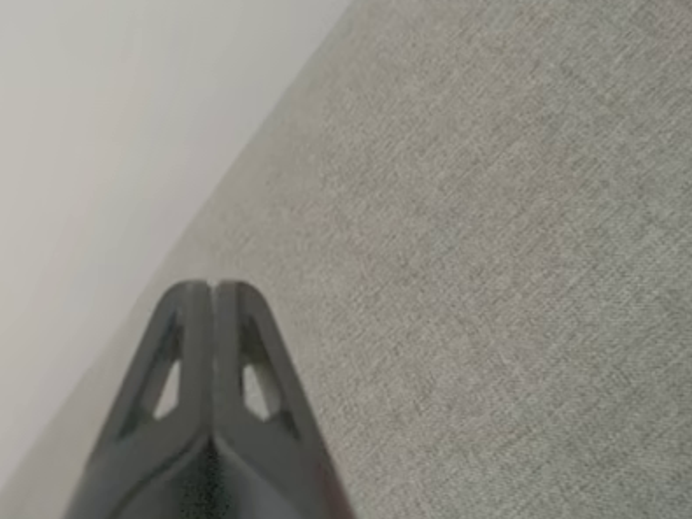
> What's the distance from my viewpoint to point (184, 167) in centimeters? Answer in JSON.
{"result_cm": 61.0}
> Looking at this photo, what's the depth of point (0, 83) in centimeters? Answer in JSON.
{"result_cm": 55.3}
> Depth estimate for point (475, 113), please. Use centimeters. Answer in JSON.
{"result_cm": 27.2}
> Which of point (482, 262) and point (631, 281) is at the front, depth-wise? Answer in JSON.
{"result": "point (631, 281)"}
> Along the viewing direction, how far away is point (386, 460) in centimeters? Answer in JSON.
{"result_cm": 24.6}
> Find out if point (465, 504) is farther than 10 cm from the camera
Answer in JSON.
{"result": true}
